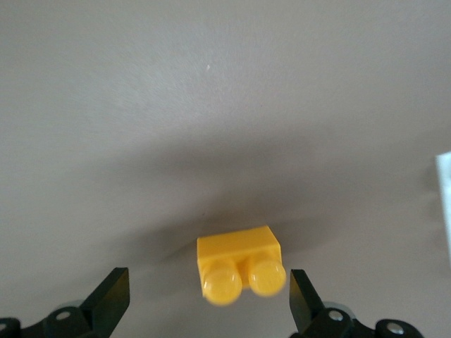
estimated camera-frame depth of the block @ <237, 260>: 7.9 inches
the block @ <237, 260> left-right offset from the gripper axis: 0.7 inches right
